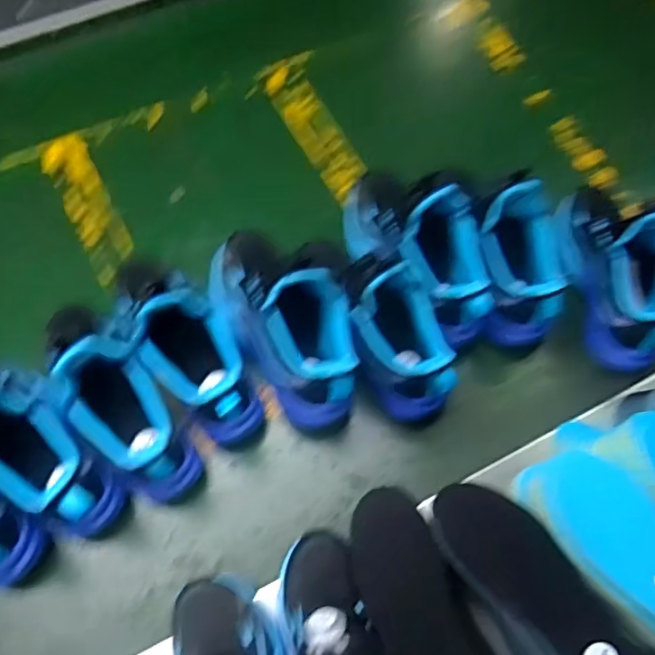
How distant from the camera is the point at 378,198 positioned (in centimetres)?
71.2

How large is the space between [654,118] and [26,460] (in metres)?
0.937

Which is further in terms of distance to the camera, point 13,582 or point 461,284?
point 461,284

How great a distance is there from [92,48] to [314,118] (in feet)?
1.042

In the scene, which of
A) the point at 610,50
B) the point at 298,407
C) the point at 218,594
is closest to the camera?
the point at 218,594

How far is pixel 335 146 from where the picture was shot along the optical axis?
0.811 meters

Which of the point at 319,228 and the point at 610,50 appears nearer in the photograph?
the point at 319,228

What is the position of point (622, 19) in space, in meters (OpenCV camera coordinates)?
(0.460, -0.460, 0.993)

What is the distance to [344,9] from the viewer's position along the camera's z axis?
906 millimetres

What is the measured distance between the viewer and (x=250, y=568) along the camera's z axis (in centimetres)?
54.0

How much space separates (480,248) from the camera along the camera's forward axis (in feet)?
2.051

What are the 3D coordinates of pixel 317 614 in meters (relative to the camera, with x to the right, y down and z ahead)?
(-0.007, 0.215, 0.409)

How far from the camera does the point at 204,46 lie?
2.953 feet

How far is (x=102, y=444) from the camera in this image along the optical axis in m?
0.527

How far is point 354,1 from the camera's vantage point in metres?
0.908

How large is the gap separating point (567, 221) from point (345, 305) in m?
0.312

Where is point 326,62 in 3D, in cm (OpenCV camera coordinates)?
(0.4, -34.4, 88.6)

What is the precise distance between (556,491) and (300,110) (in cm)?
60.1

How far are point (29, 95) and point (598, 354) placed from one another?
2.610 ft

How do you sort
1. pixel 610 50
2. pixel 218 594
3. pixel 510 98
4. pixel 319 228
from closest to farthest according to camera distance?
pixel 218 594 → pixel 319 228 → pixel 510 98 → pixel 610 50

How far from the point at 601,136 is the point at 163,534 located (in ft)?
2.722

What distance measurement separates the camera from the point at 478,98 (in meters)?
0.865

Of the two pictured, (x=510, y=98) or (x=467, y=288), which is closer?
(x=467, y=288)
